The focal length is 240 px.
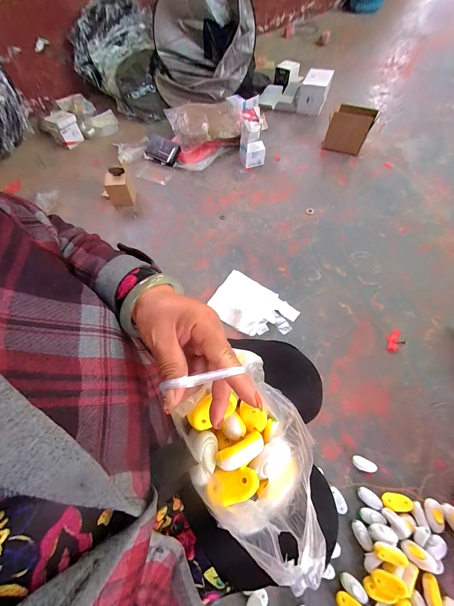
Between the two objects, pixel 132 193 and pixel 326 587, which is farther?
pixel 132 193

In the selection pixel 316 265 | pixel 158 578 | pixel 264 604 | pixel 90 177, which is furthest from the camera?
pixel 90 177

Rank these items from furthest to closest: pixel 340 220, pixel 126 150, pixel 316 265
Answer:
pixel 126 150
pixel 340 220
pixel 316 265

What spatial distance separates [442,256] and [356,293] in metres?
0.391

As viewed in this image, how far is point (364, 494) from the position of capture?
0.635 m

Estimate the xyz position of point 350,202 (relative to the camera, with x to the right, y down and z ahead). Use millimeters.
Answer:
(529, -439, 1105)

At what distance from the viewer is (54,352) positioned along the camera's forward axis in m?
0.168

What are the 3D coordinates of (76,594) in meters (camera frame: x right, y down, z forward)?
(-0.077, 0.147, 0.120)

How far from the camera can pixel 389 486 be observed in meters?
0.640

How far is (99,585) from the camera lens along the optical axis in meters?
0.125

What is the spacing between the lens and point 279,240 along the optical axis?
3.360 feet

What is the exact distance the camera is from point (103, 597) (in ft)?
0.480

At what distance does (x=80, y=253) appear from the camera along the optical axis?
0.259 meters

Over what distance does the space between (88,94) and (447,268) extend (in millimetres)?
2225

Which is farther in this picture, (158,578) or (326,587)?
(326,587)

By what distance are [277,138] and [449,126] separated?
0.943 metres

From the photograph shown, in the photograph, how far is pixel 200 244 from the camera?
996 mm

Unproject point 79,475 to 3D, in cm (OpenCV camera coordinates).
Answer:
(-8.4, 9.6, 13.2)

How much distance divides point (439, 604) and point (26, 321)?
90.6 cm

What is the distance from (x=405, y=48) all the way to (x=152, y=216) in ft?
7.170

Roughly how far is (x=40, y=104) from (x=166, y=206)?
5.493 feet

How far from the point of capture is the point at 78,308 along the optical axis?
0.634 ft

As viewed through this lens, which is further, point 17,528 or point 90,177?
point 90,177
